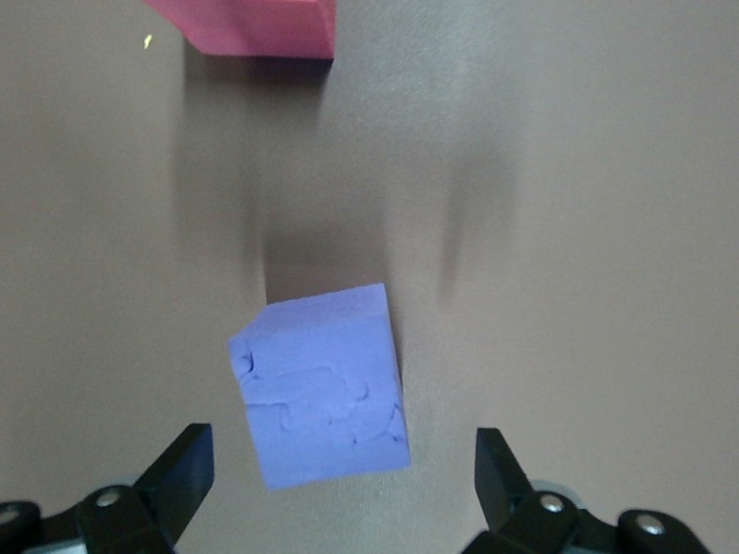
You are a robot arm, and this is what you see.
How far does the TCP still need to travel forward to reach the level of the pink block located at [222, 28] (mm)? Just the number.
=> 16
Do you need to move left to be aligned with the pink block located at [222, 28]?
=> yes
left/right distance from the fingertips to the purple-blue block located at [314, 362]
Answer in mm.
=> left by 11
